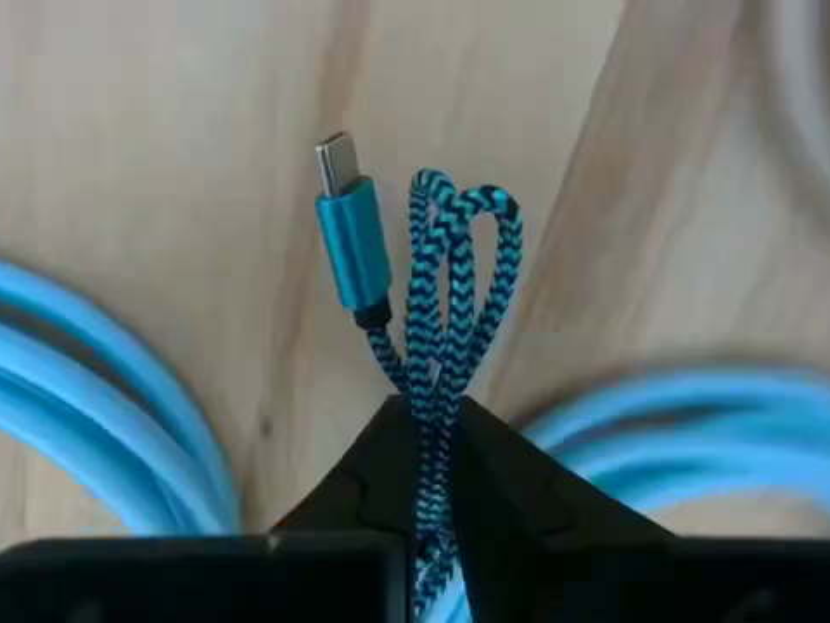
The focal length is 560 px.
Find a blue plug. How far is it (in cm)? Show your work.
Position in the image: (350, 234)
Endpoints: (332, 138), (374, 327)
Span in the image = sqrt((374 - 332)^2 + (327 - 138)^2) = 194 px
Real span: about 3.2 cm
Depth = focal length * real span / span in the image = 560 * 3.2 / 194 = 9.2 cm
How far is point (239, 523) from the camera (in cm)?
12.8
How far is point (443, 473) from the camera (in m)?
0.096
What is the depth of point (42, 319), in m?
0.105
